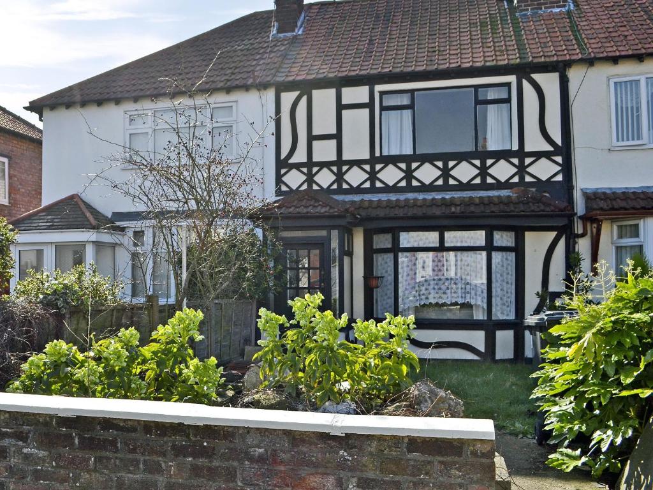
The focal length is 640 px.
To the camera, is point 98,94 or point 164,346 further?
point 98,94

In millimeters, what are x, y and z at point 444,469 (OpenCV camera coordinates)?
(569, 1077, 3055)

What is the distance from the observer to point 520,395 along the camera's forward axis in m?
8.05

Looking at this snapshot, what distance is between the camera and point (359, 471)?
312 centimetres

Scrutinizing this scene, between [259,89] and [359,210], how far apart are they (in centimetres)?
364

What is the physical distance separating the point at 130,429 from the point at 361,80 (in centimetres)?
1044

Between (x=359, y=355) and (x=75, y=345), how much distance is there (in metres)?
4.64

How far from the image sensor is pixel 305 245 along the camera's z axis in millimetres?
11906

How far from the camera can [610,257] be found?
1159 cm

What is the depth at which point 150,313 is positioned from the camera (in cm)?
840

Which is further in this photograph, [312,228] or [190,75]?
[190,75]

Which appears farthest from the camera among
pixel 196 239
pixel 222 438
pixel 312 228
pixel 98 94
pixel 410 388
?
pixel 98 94

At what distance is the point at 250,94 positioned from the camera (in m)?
13.4

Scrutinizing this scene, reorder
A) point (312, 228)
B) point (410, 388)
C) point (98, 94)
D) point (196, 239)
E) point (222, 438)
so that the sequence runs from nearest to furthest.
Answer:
1. point (222, 438)
2. point (410, 388)
3. point (196, 239)
4. point (312, 228)
5. point (98, 94)

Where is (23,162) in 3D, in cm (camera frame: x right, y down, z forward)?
(-914, -250, 1920)

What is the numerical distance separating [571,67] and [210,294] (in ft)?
26.4

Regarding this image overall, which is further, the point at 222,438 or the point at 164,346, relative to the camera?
the point at 164,346

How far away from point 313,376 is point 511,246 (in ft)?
27.9

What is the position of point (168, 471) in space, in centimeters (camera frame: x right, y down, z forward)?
(-83, 119, 333)

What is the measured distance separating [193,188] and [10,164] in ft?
44.2

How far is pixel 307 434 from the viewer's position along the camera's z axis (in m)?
3.17

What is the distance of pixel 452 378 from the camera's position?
29.6 feet

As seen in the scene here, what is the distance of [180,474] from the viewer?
331cm
